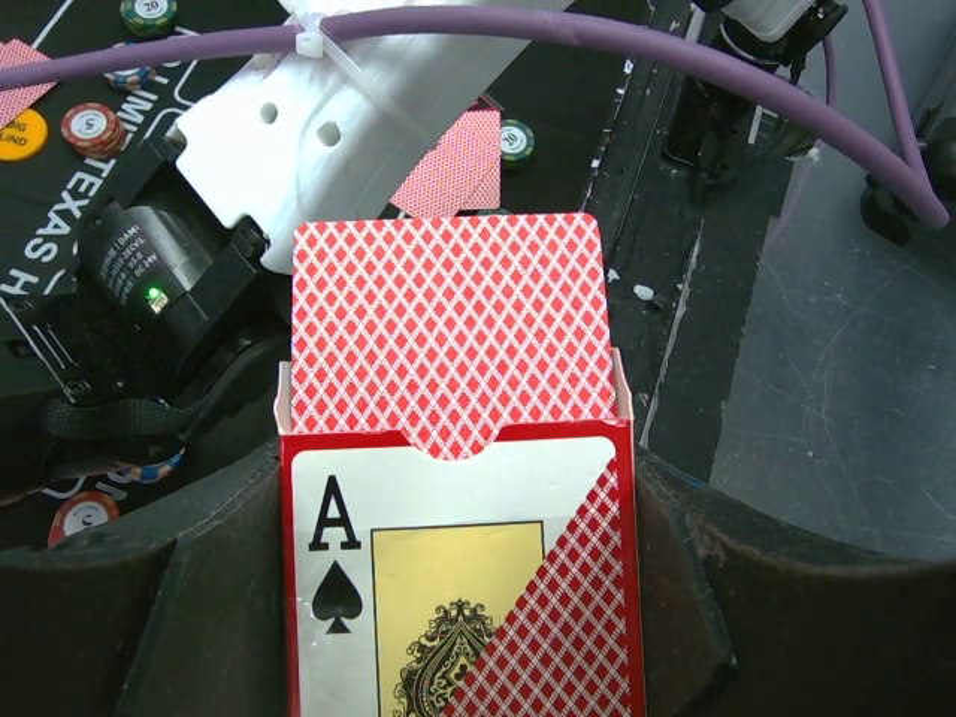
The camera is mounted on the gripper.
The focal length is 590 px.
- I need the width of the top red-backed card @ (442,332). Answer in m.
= 0.061
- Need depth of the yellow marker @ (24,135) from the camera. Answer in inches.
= 18.0
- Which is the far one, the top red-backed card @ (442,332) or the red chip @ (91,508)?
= red chip
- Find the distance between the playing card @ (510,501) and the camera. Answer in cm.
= 9.3
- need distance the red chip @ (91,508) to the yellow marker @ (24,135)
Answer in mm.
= 308
